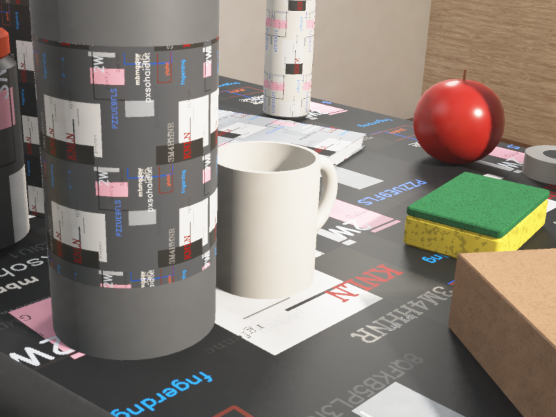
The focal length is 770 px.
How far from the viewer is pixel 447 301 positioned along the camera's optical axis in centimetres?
45.6

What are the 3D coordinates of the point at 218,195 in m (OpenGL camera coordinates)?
(-0.034, 0.007, -0.441)

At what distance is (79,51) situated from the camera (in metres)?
0.331

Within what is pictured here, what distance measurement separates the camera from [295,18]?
2.651 ft

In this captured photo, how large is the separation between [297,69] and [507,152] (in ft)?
0.778

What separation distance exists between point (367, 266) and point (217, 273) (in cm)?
10.2

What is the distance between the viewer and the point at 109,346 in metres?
0.380

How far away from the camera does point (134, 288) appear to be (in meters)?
0.369

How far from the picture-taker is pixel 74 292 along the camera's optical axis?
37.7cm

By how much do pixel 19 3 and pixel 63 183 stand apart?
20.2 centimetres

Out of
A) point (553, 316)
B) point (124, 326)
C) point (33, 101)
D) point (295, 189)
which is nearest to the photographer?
point (553, 316)

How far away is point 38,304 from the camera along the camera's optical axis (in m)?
0.434

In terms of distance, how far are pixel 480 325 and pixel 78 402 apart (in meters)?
0.201

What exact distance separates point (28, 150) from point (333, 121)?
0.399 meters

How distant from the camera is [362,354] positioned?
0.397 meters

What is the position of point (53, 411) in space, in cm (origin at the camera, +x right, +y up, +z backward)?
(-8.8, -8.0, -30.3)

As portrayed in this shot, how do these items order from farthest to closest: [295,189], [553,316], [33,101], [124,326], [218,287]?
[33,101] → [218,287] → [295,189] → [124,326] → [553,316]

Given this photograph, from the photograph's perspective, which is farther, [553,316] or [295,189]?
[295,189]

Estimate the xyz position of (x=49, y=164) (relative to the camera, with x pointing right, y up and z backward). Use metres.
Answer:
(-0.108, 0.021, -0.362)

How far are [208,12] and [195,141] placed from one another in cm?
5.9

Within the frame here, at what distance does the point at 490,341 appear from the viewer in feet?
1.244

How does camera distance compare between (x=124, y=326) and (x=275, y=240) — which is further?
(x=275, y=240)

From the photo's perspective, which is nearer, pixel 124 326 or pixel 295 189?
pixel 124 326
